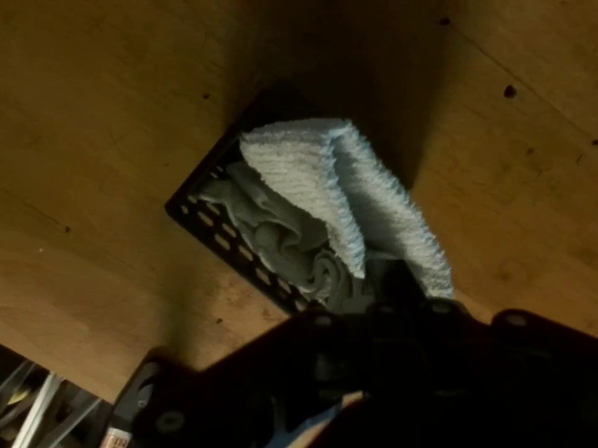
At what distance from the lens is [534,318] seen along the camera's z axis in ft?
0.388

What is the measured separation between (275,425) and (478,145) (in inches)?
11.66

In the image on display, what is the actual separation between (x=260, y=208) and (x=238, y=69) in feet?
0.448

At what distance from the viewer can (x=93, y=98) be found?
0.354m

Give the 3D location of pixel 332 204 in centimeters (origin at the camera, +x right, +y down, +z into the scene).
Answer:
(1.4, -0.8, 18.7)

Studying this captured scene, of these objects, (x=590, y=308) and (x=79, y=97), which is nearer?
(x=79, y=97)

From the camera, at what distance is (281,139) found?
0.195 m

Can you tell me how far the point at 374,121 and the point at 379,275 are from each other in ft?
0.704

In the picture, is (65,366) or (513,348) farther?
(65,366)

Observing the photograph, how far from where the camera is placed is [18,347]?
1.459 ft

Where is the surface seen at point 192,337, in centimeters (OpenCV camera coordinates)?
(-9.9, 10.6, 42.7)

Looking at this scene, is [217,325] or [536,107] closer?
[536,107]

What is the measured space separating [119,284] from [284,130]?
0.929ft

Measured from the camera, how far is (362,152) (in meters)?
0.181

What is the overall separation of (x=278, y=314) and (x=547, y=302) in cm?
23.3

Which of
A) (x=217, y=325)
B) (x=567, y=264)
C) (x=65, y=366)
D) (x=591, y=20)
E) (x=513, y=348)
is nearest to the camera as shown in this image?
(x=513, y=348)

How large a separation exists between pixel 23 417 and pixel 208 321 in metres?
1.416

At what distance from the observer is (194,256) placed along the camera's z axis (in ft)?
1.297

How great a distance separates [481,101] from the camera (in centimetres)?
33.3

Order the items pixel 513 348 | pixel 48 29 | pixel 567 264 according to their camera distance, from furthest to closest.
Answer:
pixel 567 264 → pixel 48 29 → pixel 513 348

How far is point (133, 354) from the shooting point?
0.438 meters

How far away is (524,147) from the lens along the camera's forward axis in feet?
1.123

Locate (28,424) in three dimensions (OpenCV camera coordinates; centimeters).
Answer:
(-78.2, 58.1, 133.3)
